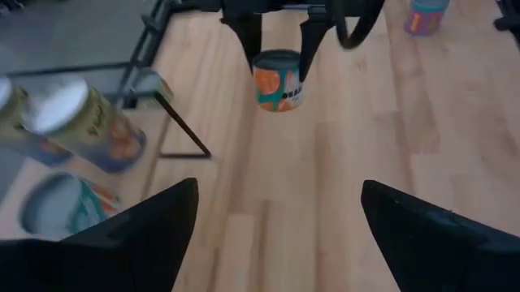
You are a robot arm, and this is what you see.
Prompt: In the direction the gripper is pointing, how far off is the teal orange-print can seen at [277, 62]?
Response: 22.6 cm

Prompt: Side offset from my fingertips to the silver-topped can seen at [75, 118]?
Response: left 17.8 cm

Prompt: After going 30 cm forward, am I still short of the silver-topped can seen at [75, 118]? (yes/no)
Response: no

